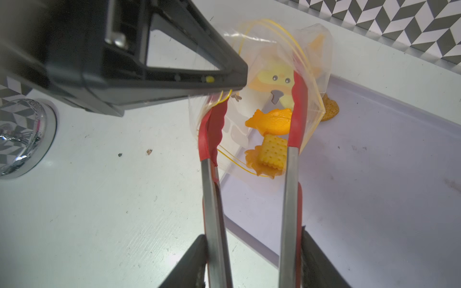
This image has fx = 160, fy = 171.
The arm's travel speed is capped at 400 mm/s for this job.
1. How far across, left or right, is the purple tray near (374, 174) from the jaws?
Close to 18.8 centimetres right.
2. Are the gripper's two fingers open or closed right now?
Open
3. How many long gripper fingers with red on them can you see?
There are two gripper fingers with red on them.
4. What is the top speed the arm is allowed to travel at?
The arm may travel at up to 400 mm/s.
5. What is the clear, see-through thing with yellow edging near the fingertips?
A clear plastic bag
